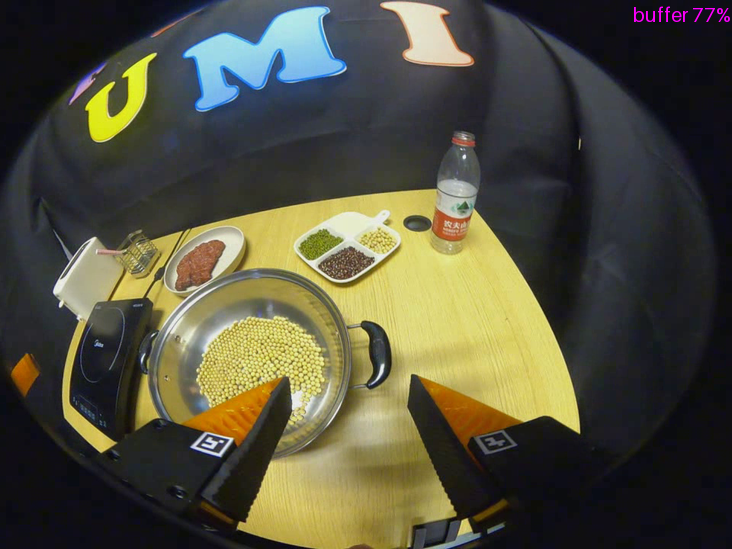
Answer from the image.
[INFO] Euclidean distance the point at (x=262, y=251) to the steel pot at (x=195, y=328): 22.8 cm
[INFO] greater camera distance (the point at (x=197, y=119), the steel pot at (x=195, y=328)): The point at (x=197, y=119)
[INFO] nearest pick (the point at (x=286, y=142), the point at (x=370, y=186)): The point at (x=286, y=142)
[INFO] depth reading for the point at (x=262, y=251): 46.3 cm
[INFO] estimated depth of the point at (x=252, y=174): 51.1 cm
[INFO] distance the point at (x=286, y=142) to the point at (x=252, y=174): 12.5 cm
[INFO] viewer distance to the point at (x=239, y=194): 54.6 cm
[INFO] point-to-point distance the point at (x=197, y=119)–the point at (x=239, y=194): 27.0 cm
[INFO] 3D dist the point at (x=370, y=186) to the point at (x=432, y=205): 16.6 cm
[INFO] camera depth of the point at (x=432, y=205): 51.9 cm
